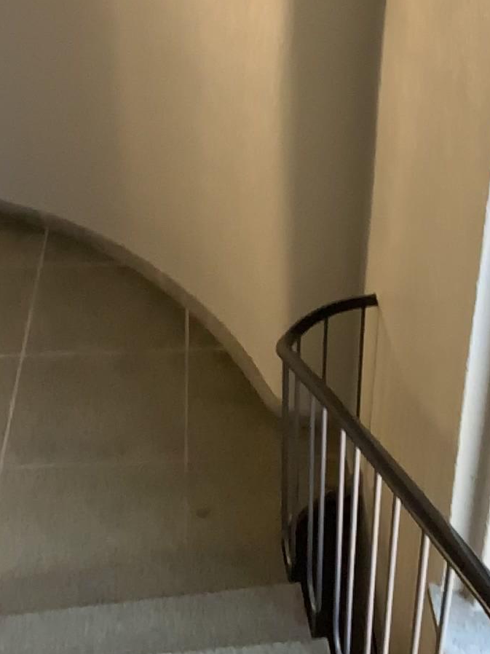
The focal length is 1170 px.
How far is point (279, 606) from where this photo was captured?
3.70 meters

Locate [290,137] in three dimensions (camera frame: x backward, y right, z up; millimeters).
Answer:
(-3959, 156, 648)

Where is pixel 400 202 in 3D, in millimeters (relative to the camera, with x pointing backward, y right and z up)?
(-3392, 450, 362)

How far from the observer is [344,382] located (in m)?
4.06

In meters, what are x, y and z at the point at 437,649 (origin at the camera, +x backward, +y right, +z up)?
(-2.29, 0.36, -0.60)

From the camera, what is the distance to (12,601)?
3.76 m

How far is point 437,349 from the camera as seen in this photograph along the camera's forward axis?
3322 millimetres

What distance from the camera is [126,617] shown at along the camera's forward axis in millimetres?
3612

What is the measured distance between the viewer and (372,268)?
360cm

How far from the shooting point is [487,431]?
274 cm

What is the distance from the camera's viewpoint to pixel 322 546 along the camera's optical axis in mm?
3487

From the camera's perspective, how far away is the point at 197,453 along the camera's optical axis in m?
4.64
